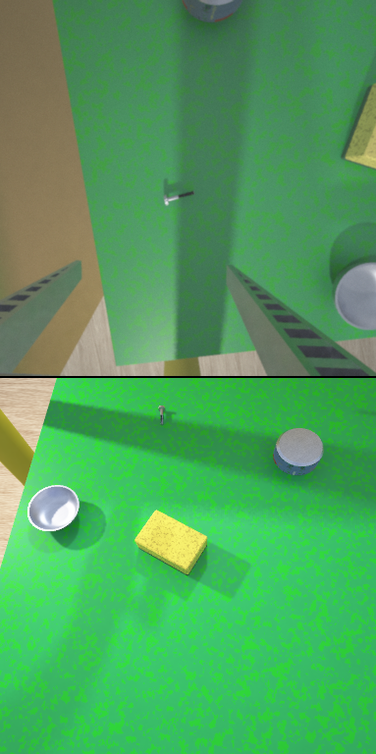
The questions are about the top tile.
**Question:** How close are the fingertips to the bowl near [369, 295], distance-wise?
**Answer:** 353 mm

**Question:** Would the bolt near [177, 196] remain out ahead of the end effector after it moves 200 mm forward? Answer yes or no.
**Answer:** no

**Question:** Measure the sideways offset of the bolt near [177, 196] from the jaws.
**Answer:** right: 20 mm

